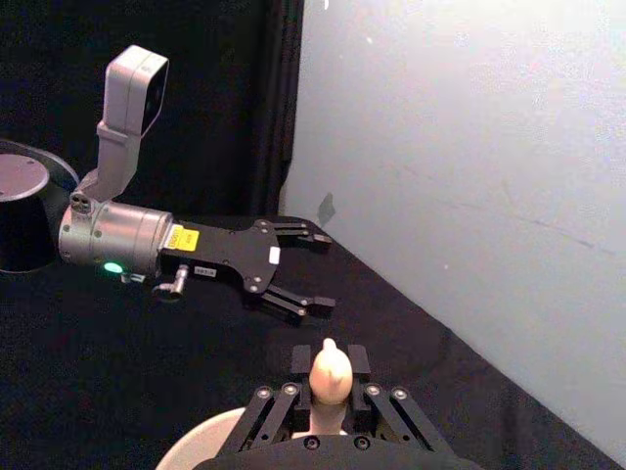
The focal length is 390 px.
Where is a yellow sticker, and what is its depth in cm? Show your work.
Location: (181, 239)
Opposite edges: (169, 235), (196, 244)
Span in pixels = √((196 - 169)² + (244 - 235)²) = 28 px
Real span ≈ 2.4 cm
Distance from the camera = focal length × real span / span in pixels = 390 × 2.4 / 28 = 33.4 cm
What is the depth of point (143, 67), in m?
0.221
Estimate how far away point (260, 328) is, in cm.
45.8
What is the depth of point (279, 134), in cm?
92.7
